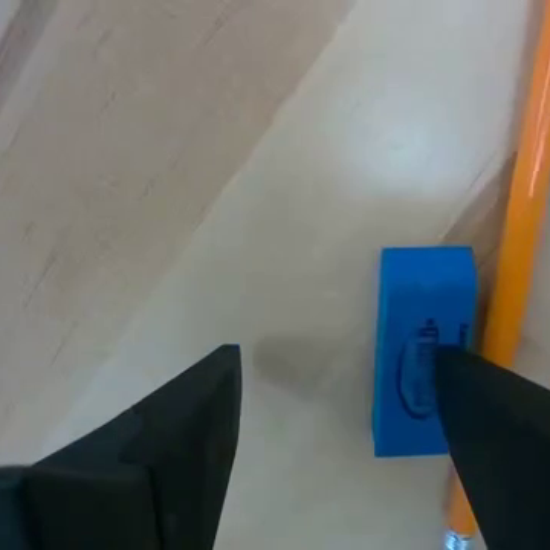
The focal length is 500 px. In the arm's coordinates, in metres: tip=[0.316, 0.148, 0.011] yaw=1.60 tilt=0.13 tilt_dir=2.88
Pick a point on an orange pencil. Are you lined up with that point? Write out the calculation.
Orange pencil: at (530, 228)
Where the gripper would land: (335, 355)
Gap right in the image ≈ 0.038 m
Gap up in the image ≈ 0.031 m
Image right, in the arm's axes = (cos(yaw), sin(yaw)) = (cos(1.60), sin(1.60)) = (-0.029, 1.000)
Image up, in the arm's axes = (-sin(yaw), cos(yaw)) = (-1.000, -0.029)
Move = gap right × image right + gap up × image up = 0.038 × (-0.029, 1.000) + 0.031 × (-1.000, -0.029) = (-0.032, 0.037) m
Goal = tip + move = (0.316, 0.148) + (-0.032, 0.037) = (0.284, 0.185) m
Length of the move = √((-0.032)² + 0.037²) = 0.049 m
Lined up (within 0.02 m)? 0.049 ≥ 0.02, so no
